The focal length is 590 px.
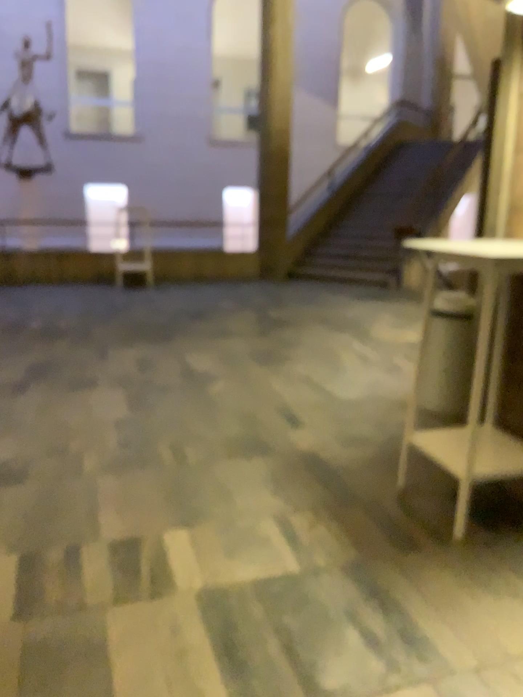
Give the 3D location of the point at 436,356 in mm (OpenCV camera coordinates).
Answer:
(1109, 100, 3744)

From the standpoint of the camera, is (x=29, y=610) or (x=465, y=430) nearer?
(x=29, y=610)

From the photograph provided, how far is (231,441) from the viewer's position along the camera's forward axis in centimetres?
345

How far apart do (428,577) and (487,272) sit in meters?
1.19

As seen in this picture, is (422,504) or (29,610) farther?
(422,504)

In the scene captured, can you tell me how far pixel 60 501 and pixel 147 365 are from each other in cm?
217

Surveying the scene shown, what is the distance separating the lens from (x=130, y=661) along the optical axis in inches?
70.1

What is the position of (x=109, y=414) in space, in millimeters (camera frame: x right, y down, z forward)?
(-972, 469, 3803)

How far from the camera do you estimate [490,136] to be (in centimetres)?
292

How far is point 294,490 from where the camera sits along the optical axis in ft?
9.44

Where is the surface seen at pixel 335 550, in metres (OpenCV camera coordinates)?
(0.30, 0.84, 2.38)

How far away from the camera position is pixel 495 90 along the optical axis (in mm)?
2875

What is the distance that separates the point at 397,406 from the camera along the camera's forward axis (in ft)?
13.5

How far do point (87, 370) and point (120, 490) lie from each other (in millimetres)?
2027

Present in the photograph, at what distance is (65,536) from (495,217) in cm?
247

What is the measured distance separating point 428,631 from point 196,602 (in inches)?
30.6

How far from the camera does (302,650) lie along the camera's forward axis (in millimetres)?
1839

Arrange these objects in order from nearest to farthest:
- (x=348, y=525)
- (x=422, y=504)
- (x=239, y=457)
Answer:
(x=348, y=525) < (x=422, y=504) < (x=239, y=457)

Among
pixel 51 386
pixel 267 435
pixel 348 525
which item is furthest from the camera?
pixel 51 386

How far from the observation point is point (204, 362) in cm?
493

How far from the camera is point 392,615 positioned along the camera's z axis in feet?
6.57

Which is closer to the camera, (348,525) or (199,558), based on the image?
(199,558)

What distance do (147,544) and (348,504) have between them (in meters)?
0.94
